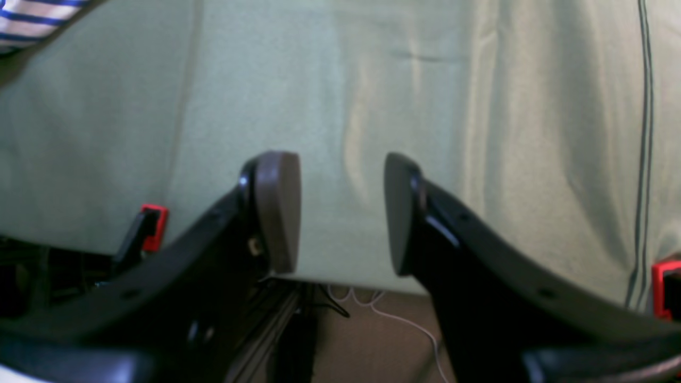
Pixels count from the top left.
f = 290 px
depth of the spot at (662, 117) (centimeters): 22.2
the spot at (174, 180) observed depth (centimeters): 21.9
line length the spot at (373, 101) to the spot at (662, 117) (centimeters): 22.5
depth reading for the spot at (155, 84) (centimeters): 22.7
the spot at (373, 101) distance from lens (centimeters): 22.7
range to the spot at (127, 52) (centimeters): 23.0
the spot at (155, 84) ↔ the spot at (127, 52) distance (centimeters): 3.6
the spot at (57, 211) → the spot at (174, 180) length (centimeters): 9.1
